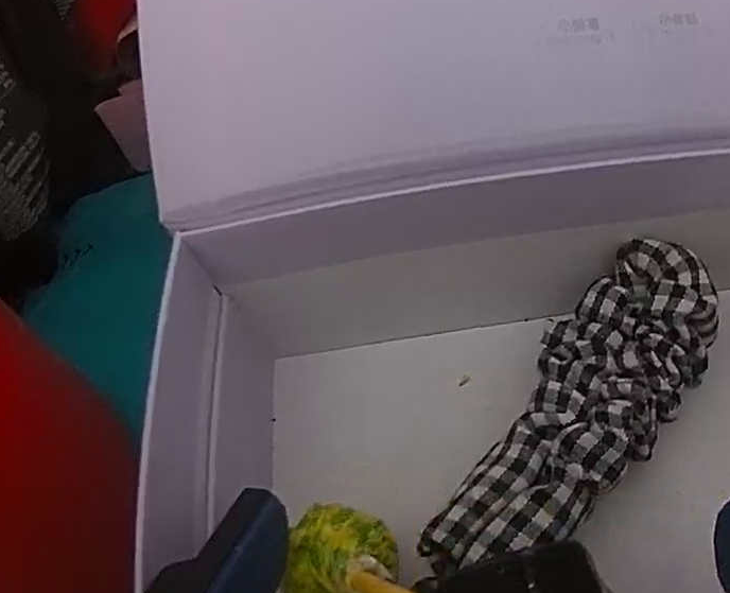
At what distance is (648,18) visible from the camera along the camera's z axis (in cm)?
11.2

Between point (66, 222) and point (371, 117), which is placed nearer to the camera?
point (371, 117)

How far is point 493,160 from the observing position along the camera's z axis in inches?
4.84

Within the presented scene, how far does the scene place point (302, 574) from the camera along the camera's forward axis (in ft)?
0.397

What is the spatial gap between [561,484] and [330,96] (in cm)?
8.7

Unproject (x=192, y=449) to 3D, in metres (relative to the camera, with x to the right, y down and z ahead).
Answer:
(-0.034, 0.029, 0.122)

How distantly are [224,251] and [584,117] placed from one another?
0.261ft

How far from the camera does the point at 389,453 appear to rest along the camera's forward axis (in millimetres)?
155

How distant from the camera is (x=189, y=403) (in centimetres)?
12.5

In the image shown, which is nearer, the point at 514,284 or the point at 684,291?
the point at 684,291

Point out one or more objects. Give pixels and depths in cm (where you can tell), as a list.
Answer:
- checked scrunchie [593, 400]: 12.9 cm
- lollipop [341, 569]
- open white box [201, 453]: 12.5 cm

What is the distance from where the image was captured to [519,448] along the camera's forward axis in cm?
12.6

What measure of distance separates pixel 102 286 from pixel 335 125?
12.8 cm

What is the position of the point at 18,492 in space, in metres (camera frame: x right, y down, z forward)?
(-0.073, 0.038, 0.116)

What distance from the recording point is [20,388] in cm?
12.6

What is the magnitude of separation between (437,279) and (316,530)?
0.063 m

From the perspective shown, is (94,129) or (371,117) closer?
(371,117)

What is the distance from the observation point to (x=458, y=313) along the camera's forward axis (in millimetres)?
161
